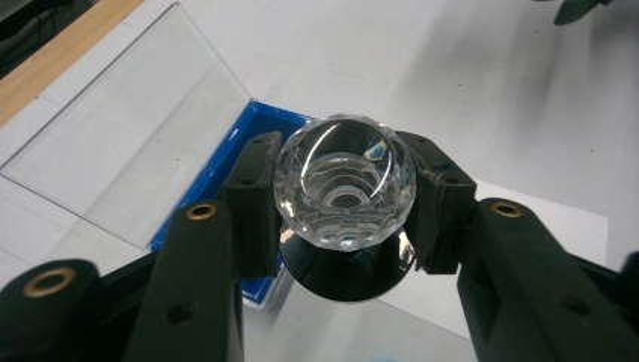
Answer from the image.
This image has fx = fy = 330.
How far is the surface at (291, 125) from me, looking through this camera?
Close to 24.6 cm.
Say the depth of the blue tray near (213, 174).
That's 22.9 cm.
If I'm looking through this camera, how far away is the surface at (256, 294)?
18.5 cm from the camera.
